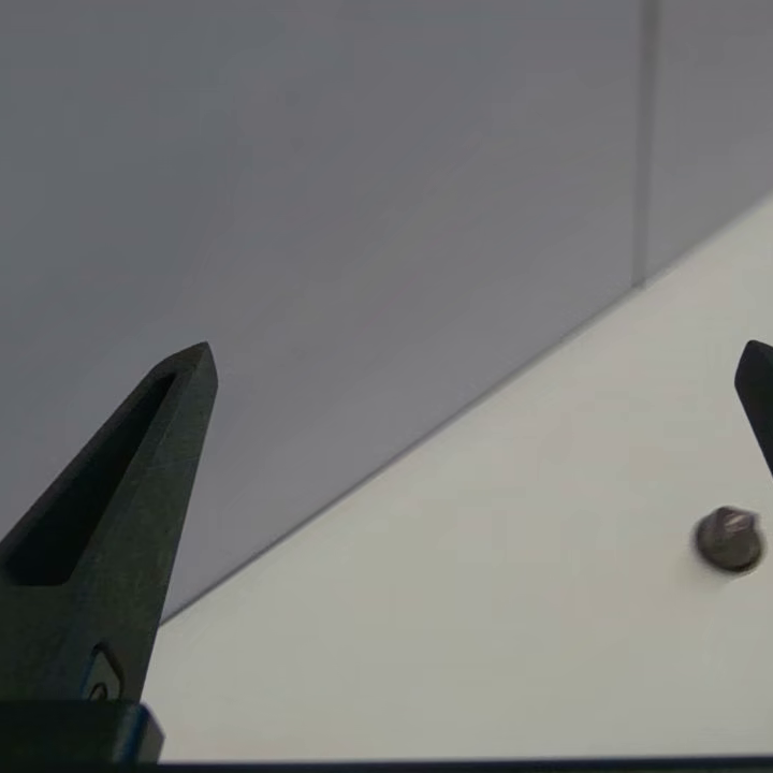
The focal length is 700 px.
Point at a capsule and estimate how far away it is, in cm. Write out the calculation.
Location: (729, 537)
Edges: (694, 539), (762, 539)
Span in the image = 762 − 694 = 68 px
Actual span ≈ 3.4 cm
Distance from the camera = focal length × actual span ÷ span in the image = 700 × 3.4 ÷ 68 = 35.0 cm
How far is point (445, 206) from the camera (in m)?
0.360
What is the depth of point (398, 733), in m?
0.359
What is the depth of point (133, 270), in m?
0.288
